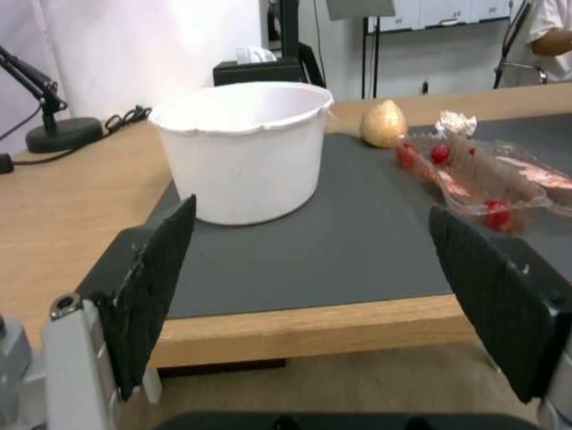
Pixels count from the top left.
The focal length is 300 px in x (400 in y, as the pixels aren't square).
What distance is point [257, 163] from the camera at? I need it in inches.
12.2
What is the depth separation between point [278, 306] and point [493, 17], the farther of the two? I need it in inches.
97.1
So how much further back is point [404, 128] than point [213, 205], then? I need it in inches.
6.6
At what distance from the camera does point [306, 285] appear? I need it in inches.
10.6
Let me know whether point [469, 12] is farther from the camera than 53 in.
Yes
